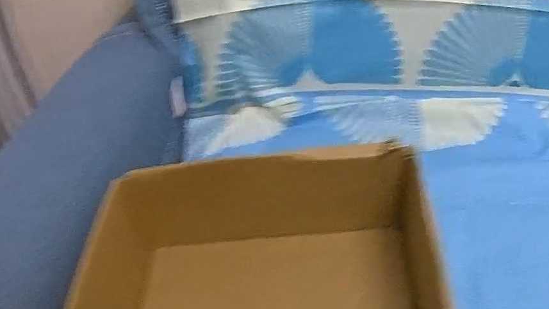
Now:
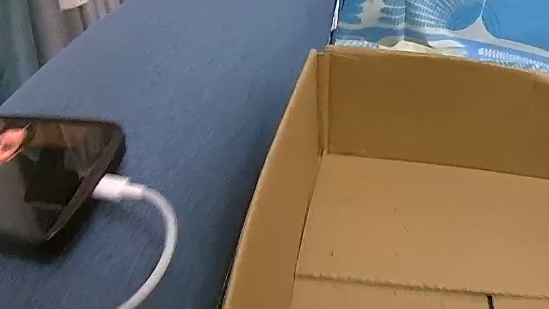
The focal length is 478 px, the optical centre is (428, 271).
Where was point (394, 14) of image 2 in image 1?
[229, 87]
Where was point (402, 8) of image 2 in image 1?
[235, 79]
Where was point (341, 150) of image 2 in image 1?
[168, 243]
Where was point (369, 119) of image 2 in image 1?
[176, 218]
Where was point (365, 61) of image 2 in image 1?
[156, 177]
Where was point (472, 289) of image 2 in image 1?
out of view
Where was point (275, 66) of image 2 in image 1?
[101, 193]
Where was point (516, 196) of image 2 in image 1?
[304, 257]
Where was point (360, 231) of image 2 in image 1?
out of view
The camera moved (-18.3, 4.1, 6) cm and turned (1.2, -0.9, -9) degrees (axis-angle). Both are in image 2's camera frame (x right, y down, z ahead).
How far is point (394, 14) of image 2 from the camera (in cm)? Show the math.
Match in image 1: (229, 87)
Lens distortion: too large to triangulate
Estimated depth ≈ 54.8 cm
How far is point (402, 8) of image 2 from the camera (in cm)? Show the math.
Match in image 1: (235, 79)
Lens distortion: too large to triangulate
Estimated depth ≈ 54.4 cm
